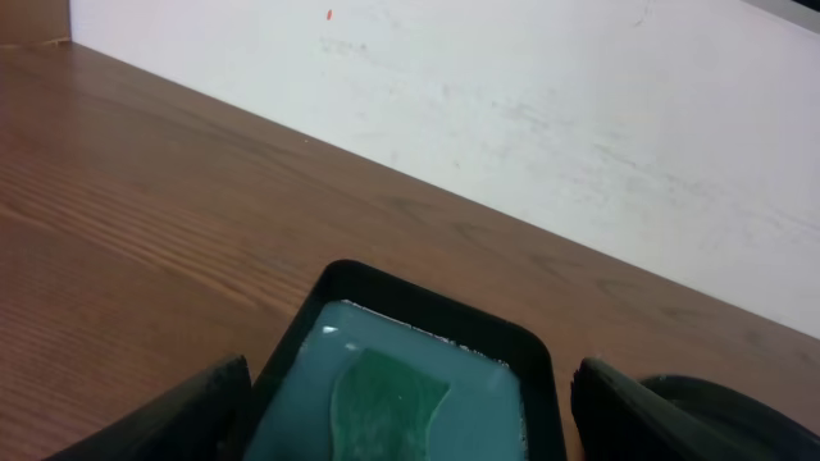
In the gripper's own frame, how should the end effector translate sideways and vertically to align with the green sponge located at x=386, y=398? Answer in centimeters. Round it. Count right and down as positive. -2, 15
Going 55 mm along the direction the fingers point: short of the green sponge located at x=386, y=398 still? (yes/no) Yes.
